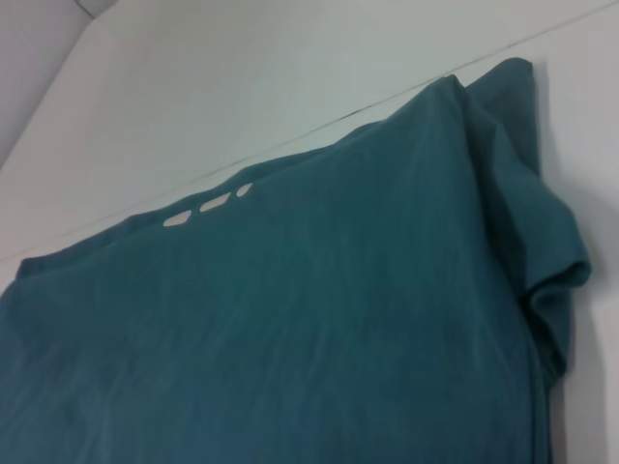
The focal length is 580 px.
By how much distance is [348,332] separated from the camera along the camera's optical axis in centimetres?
29.7

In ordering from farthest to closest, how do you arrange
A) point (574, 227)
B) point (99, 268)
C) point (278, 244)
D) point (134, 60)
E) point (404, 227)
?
point (134, 60)
point (99, 268)
point (278, 244)
point (404, 227)
point (574, 227)

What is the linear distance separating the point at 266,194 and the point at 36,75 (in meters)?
0.82

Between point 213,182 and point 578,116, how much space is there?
29.0cm

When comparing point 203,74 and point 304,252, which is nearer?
point 304,252

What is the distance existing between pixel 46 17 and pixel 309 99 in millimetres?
830

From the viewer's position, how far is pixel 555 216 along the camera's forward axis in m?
0.26

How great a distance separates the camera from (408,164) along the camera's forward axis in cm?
33.9

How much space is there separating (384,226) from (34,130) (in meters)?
0.81

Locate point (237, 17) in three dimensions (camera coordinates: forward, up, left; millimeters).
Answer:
(671, 247, 88)

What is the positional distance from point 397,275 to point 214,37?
484 millimetres

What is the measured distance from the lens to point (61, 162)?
0.77m

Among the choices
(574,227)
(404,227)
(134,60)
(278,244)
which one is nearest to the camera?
(574,227)

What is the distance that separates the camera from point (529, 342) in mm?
238

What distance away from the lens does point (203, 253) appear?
1.390 ft

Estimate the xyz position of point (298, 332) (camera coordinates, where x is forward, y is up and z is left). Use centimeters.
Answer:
(31.8, -5.3, 0.9)

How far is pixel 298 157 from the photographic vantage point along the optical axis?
1.397 feet

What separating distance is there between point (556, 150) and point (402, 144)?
9.0 cm

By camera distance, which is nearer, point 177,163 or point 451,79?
point 451,79

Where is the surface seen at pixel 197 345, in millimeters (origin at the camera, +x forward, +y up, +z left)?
(365, -69, 73)

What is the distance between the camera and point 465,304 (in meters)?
0.26

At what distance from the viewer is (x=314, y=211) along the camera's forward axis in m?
0.37

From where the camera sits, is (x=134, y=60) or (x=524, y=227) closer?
(x=524, y=227)
